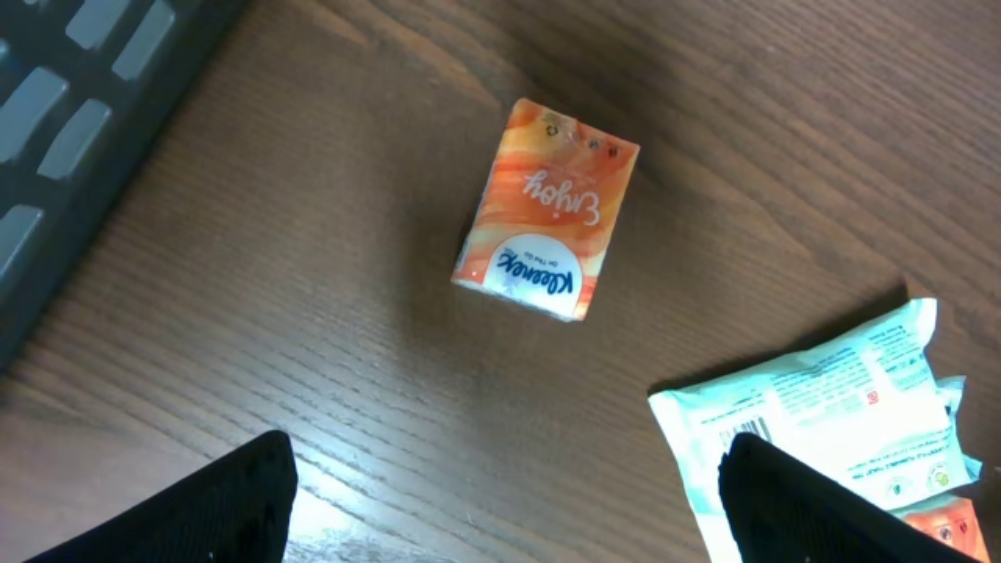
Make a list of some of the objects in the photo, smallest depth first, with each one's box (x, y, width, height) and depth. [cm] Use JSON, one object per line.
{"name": "dark plastic basket", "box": [0, 0, 246, 369], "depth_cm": 14.1}
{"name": "orange tissue pack", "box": [452, 99, 188, 222], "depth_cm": 19.1}
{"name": "orange tissue pack", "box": [892, 493, 98, 70], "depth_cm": 20.4}
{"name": "white plastic packet", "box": [649, 299, 327, 264], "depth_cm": 20.9}

